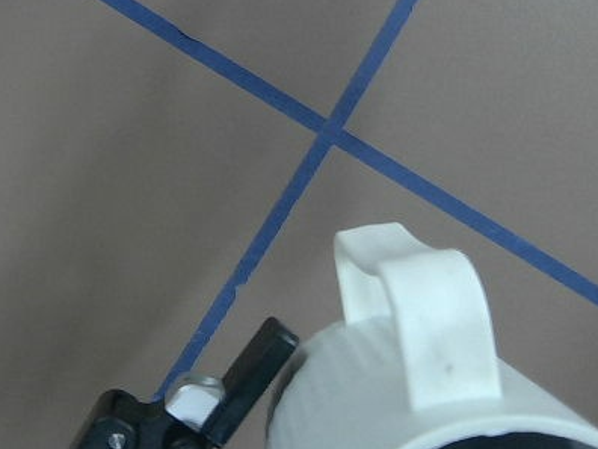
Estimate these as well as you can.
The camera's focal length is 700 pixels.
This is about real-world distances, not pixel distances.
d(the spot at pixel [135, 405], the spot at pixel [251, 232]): 7.4 inches
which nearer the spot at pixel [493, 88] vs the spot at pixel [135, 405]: The spot at pixel [135, 405]
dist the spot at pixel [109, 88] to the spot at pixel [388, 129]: 6.2 inches
